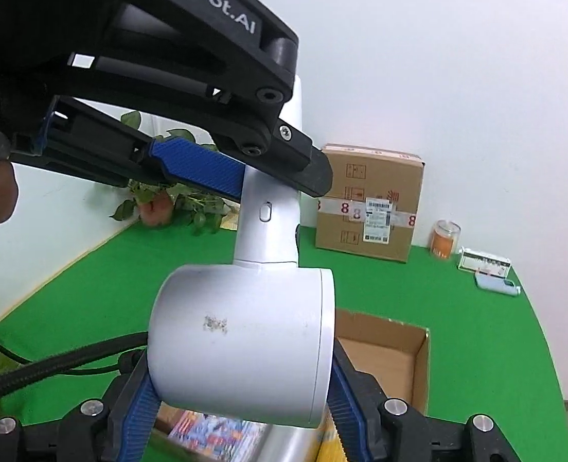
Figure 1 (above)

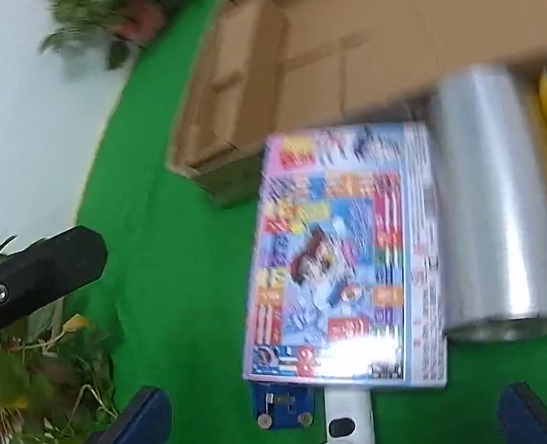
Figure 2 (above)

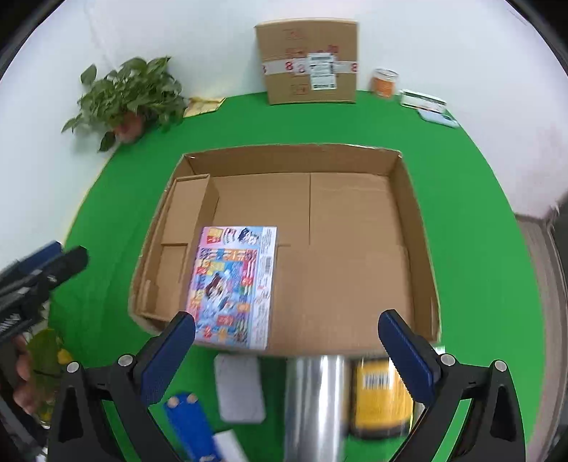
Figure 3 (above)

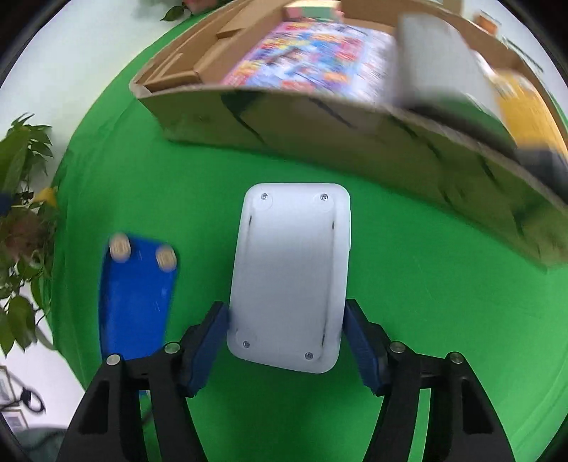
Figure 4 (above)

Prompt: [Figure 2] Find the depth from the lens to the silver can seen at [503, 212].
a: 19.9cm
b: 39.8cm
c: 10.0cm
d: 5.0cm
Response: a

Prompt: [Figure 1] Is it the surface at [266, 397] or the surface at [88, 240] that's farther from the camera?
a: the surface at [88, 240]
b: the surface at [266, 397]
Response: a

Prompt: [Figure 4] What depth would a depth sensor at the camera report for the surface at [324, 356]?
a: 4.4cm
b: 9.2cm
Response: b

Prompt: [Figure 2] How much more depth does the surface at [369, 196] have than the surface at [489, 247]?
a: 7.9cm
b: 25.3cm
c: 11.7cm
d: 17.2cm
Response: a

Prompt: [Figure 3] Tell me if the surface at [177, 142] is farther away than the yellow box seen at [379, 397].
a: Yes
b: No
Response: a

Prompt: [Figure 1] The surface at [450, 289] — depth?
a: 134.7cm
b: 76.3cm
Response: b

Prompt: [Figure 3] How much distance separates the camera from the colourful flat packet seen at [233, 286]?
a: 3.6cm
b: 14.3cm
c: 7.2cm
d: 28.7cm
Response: d

